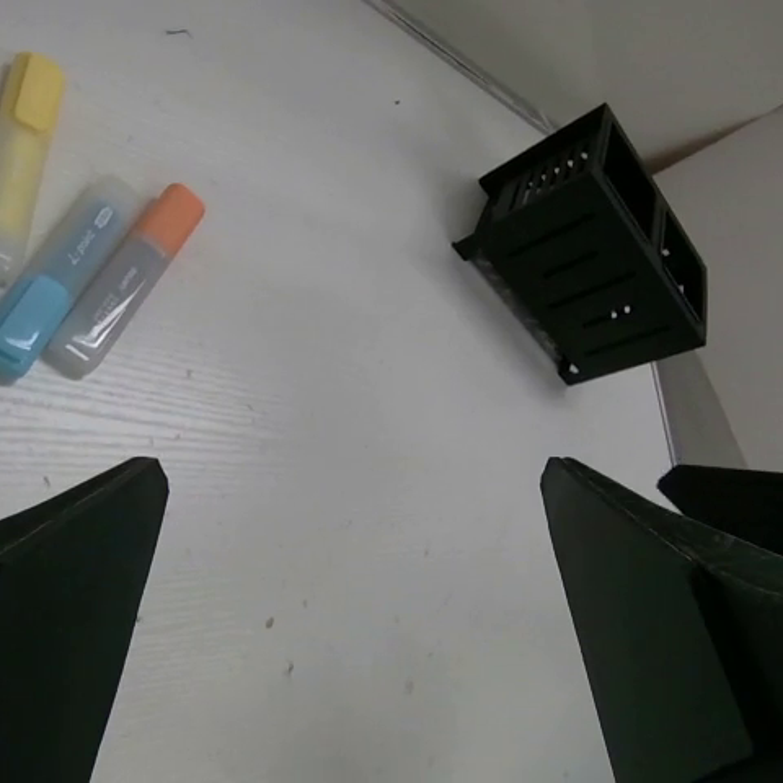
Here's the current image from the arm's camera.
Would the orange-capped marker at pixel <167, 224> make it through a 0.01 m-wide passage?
no

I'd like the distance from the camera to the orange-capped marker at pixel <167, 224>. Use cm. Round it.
33 cm

